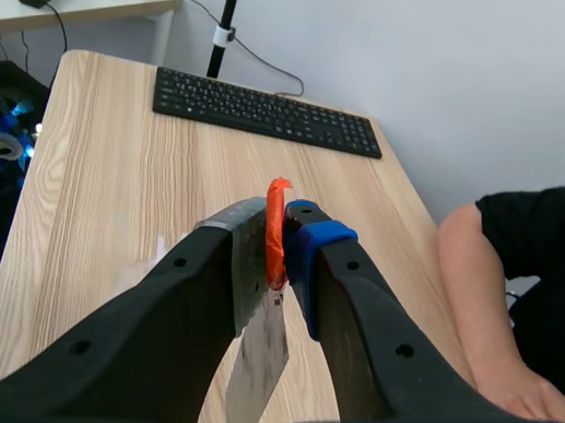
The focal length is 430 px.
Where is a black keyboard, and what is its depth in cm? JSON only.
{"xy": [184, 95], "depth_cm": 69.7}
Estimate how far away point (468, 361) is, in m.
0.538
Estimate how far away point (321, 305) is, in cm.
10.0
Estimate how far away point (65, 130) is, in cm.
55.8
